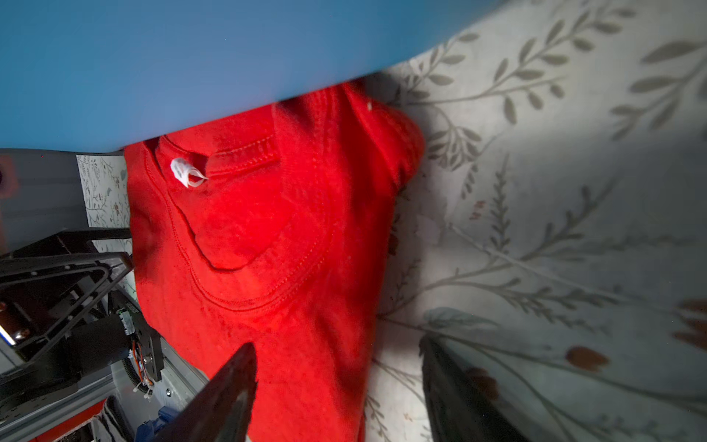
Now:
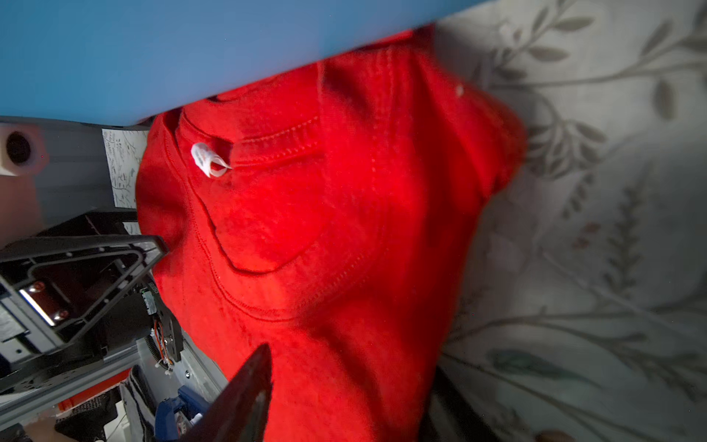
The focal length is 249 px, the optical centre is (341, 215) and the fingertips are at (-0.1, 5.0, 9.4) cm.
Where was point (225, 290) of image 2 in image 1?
[205, 291]
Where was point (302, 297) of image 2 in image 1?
[272, 284]
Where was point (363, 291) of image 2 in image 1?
[321, 271]
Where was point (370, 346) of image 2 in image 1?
[330, 319]
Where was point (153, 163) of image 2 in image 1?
[134, 180]
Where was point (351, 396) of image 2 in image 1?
[317, 365]
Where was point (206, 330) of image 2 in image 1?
[188, 334]
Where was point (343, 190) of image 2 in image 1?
[295, 186]
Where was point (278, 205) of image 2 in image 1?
[248, 206]
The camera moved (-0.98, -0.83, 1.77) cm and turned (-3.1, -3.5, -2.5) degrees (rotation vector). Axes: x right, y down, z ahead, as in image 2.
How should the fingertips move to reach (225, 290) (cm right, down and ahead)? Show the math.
In image 1: (205, 291)
Lens distortion: small
With the camera's turn undone = (205, 291) rotated by (3.1, 3.5, 2.5) degrees = (223, 269)
Shift in y = 269 − 290 = -21 px
Pixels from centre = 269 − 215 = 54 px
Depth = (focal length × move down − pixels from centre × move ahead) ÷ shift = (249 × (-0.83) − 54 × 1.77) ÷ (-21) = (-206.67 − 95.58) ÷ (-21) = -302.25 ÷ (-21) = 14.4 cm
Right of the camera ≈ -6.7 cm
Down from the camera ≈ 4.1 cm
Offset = (right, down, depth) − fingertips = (-6.7, 4.1, 14.4) − (-0.1, 5.0, 9.4) = (-6.6, -0.9, 5.0) cm
Between the fingers? no
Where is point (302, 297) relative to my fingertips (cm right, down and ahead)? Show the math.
In image 1: (272, 284)
Lens distortion: small
With the camera's turn undone = (272, 284) rotated by (3.1, 3.5, 2.5) degrees = (286, 266)
Shift in y = 266 − 297 = -31 px
Pixels from centre = 266 − 215 = 51 px
Depth = (focal length × move down − pixels from centre × move ahead) ÷ shift = (249 × (-0.83) − 51 × 1.77) ÷ (-31) = (-206.67 − 90.27) ÷ (-31) = -296.94 ÷ (-31) = 9.6 cm
Right of the camera ≈ -1.5 cm
Down from the camera ≈ 3.0 cm
Offset = (right, down, depth) − fingertips = (-1.5, 3.0, 9.6) − (-0.1, 5.0, 9.4) = (-1.4, -2.0, 0.2) cm
Between the fingers? no
